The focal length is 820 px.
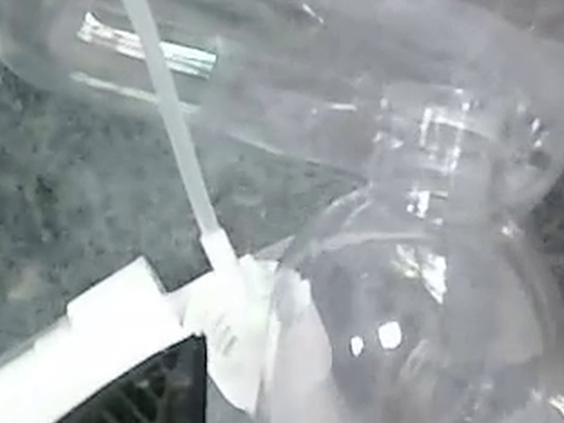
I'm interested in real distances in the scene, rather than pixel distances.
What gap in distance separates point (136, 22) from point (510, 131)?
0.262 feet

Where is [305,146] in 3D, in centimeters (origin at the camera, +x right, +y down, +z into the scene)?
(0.5, -1.4, 17.1)

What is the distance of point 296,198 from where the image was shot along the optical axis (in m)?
0.173

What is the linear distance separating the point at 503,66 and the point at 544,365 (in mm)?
67

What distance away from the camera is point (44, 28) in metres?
0.162

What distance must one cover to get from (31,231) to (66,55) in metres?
0.036

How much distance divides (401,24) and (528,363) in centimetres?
7.9

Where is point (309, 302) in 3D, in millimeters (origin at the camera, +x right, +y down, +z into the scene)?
(6, 19, 171)

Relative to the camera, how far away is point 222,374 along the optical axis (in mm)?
173

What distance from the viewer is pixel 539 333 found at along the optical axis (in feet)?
0.592

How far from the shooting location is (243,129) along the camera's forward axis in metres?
0.169

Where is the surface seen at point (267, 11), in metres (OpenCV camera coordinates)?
(-0.003, -0.039, 0.163)

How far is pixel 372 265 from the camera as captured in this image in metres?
0.171

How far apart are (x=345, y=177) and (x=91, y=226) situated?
0.177 feet

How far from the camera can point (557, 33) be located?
0.568ft

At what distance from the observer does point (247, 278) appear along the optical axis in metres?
0.171

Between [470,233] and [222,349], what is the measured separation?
58mm

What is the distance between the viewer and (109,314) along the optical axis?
0.533 ft
